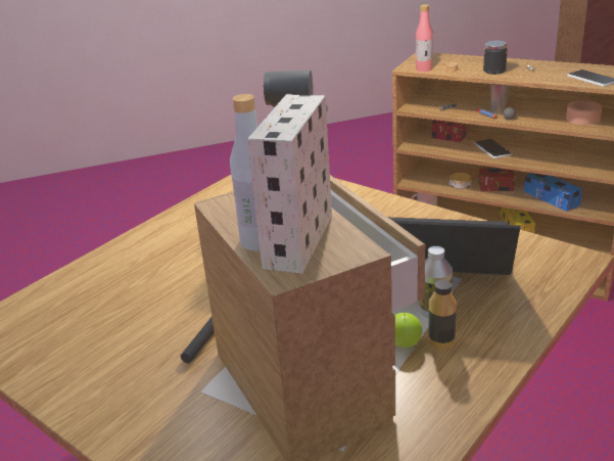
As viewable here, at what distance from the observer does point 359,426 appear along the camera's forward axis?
1160 mm

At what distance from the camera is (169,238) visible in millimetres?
1782

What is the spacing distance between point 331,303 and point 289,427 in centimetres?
21.6

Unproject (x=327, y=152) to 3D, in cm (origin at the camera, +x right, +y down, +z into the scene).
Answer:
(3.1, -11.8, 108.0)

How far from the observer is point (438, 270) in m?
1.385

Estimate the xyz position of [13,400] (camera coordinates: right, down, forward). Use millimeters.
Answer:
(-543, 314, 1306)

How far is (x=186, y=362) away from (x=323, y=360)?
402 millimetres

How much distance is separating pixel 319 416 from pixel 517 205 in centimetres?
175.2

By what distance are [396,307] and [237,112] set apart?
385mm

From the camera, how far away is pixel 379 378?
113.4 cm

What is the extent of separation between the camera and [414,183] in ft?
9.364

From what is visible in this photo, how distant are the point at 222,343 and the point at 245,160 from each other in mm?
454

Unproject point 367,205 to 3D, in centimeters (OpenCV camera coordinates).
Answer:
(10.0, -4.1, 118.1)

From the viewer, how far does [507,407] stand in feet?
4.086

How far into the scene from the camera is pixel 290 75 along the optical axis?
159.7 centimetres

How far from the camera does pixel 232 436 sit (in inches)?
47.14

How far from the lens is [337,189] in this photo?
1.256m

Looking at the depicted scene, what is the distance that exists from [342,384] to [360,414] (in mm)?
81
